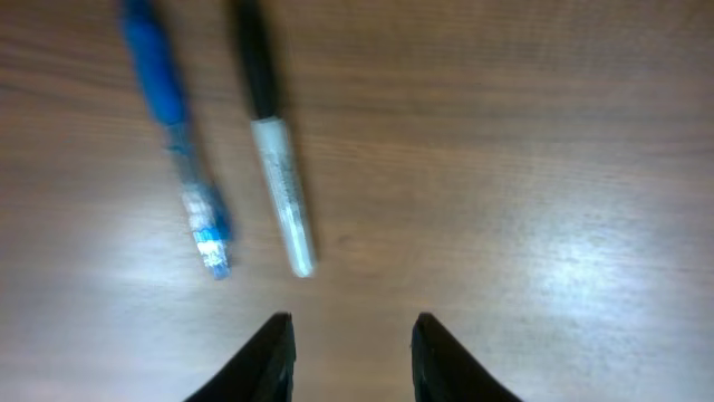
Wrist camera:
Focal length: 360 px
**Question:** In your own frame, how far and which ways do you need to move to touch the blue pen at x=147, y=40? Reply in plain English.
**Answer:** About 8.4 cm left, 6.7 cm up and 8.8 cm forward.

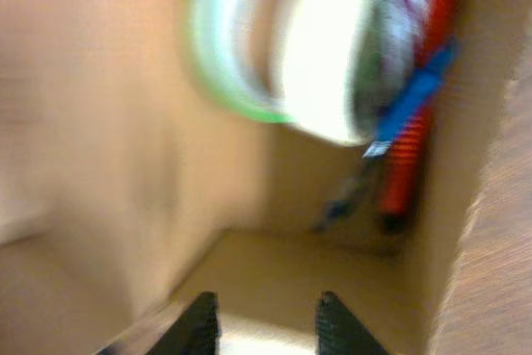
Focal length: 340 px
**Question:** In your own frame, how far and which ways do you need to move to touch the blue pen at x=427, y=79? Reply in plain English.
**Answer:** About 8.5 cm right, 4.5 cm up and 11.8 cm forward.

